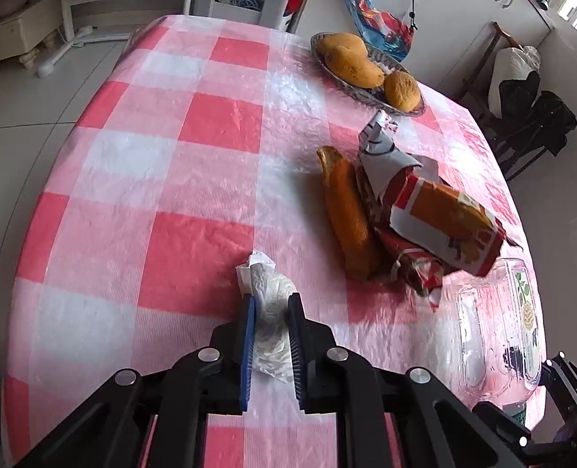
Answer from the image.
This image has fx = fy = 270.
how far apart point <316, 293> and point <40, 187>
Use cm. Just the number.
78.1
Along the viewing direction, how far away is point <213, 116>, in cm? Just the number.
18.3
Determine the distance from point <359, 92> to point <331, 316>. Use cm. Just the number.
22.4
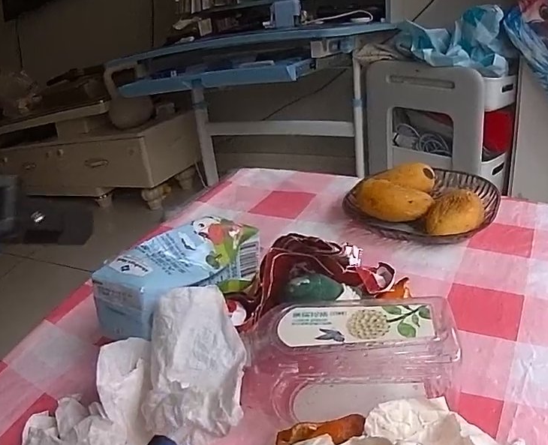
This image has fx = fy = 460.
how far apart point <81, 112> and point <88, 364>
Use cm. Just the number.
164.2
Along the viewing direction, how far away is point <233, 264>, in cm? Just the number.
31.9
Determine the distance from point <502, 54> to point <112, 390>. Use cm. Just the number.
116.1
